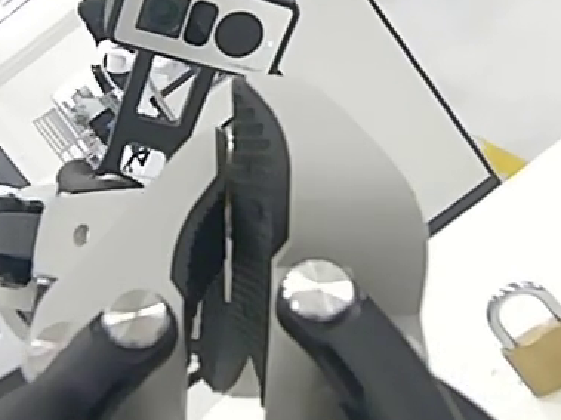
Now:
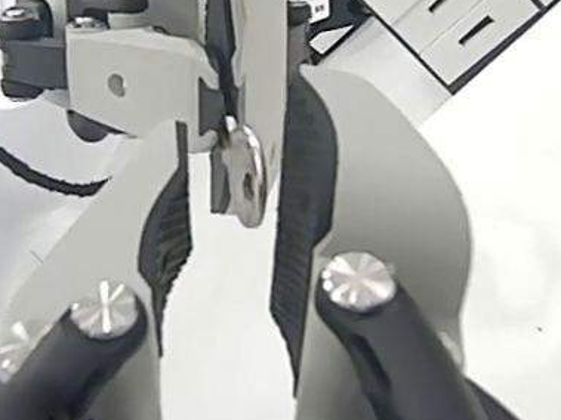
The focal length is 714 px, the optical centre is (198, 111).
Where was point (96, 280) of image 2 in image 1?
moved
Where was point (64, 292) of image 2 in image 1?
moved
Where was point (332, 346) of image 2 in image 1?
moved
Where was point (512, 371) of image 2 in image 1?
out of view
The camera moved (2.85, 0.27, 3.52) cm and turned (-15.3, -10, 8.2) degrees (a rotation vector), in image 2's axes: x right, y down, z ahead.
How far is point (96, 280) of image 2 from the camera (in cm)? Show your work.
In image 1: it moved, so can't triangulate
Depth: about 10.2 cm
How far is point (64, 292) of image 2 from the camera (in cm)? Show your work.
In image 1: it moved, so can't triangulate
Depth: about 10.1 cm
